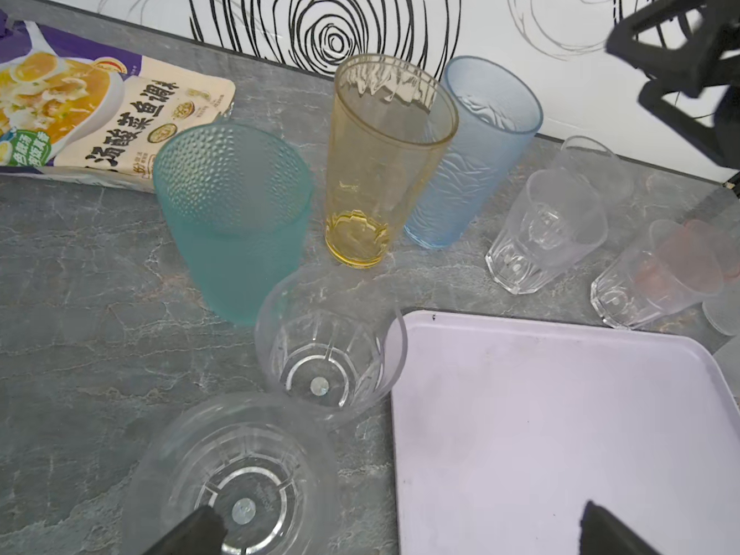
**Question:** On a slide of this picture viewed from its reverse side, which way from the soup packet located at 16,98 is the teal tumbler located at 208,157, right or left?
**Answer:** left

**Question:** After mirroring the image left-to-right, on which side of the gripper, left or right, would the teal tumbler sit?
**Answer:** right

